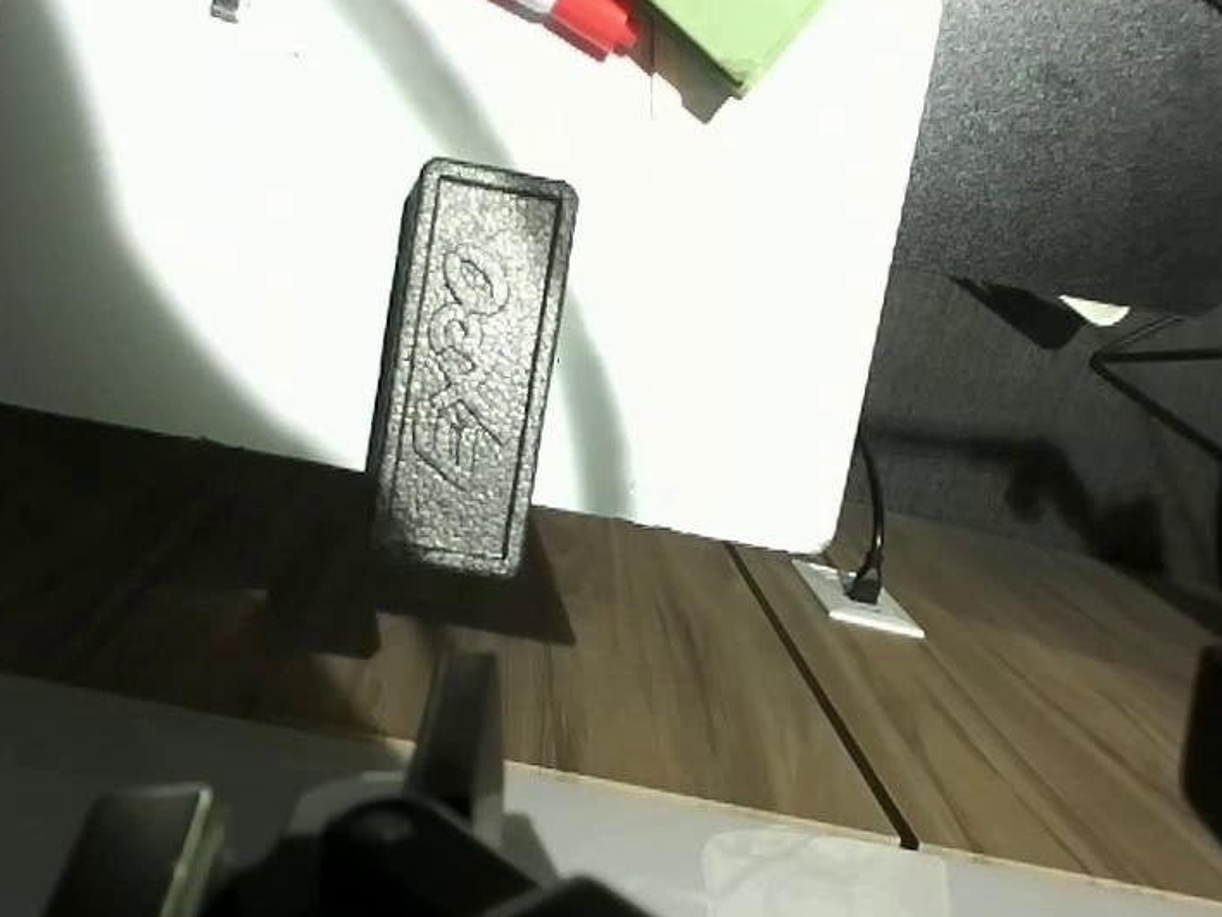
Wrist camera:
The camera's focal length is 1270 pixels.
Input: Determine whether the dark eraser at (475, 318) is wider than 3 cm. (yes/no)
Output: Yes.
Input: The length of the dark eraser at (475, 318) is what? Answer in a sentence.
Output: In real life, the dark eraser at (475, 318) is about 12.7 cm long.
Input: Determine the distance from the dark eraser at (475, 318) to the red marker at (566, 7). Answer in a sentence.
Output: Between the dark eraser at (475, 318) and the red marker at (566, 7), the distance is 10.3 cm.
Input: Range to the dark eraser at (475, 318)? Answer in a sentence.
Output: Looking through the camera, the dark eraser at (475, 318) is about 40.1 cm away.
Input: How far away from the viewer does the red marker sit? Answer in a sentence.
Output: The z-distance from the camera to the red marker is 40.2 cm.
